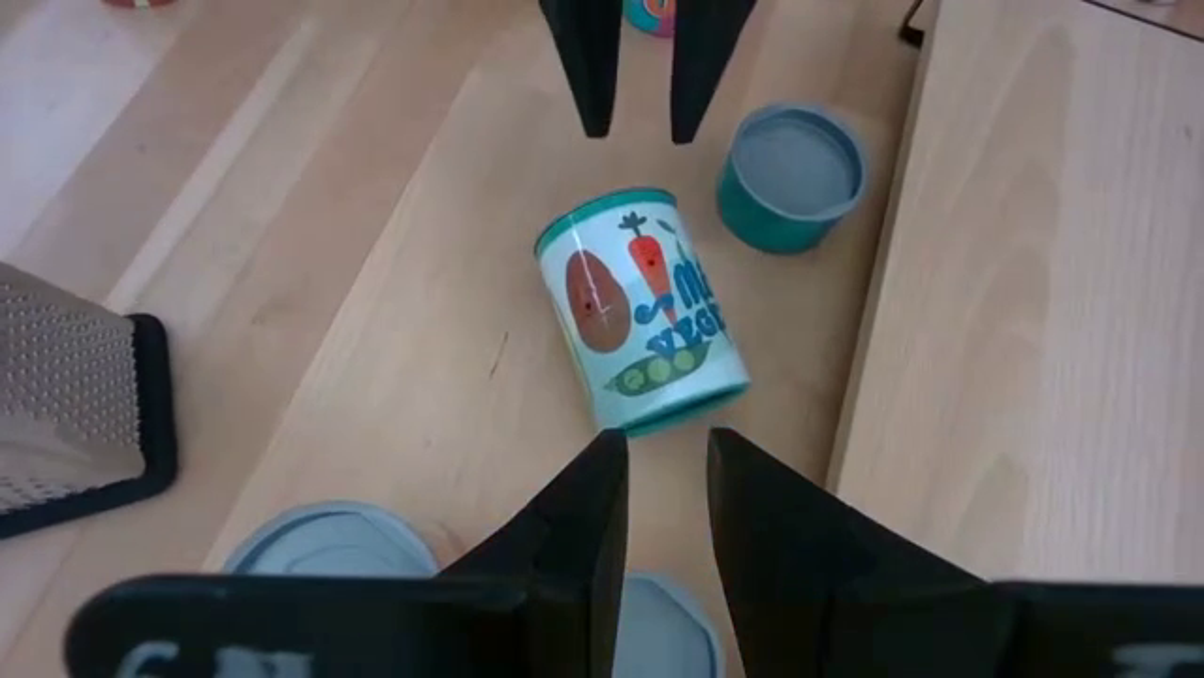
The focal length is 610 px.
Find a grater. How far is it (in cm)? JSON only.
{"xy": [85, 387], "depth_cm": 21.2}
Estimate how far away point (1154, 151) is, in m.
0.29
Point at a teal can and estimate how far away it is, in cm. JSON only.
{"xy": [792, 179], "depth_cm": 28.3}
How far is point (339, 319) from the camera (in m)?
0.27
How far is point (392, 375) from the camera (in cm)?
26.4
